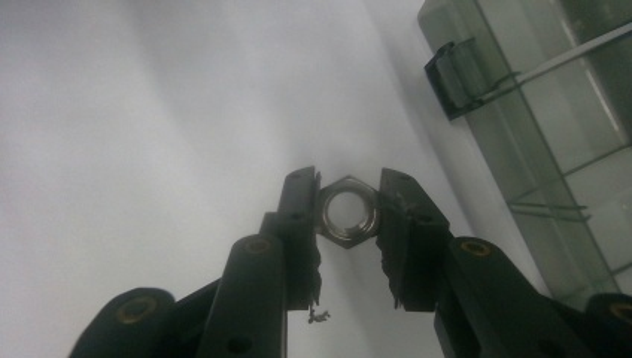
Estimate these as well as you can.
(1) Along the viewing direction, how far away is the point at (272, 126)?
Solution: Around 0.146 m.
(2) Compute the depth of the metal nut at (346, 209) in camera coordinates.
Solution: Somewhere near 0.092 m.
(3) Give the 3D distance separating the point at (526, 263) and the metal nut at (346, 209).
Solution: My estimate is 0.105 m.
(4) Say the depth of the point at (145, 145).
Solution: Depth: 0.145 m.
(5) What's the z-distance of the point at (316, 51) from the camera?
Solution: That's 0.147 m.
(6) Report the point-to-point distance between the point at (145, 145) and the point at (316, 51).
Solution: About 0.088 m.
(7) How much distance separates the camera from the point at (388, 331)?
Solution: I'd say 0.144 m.
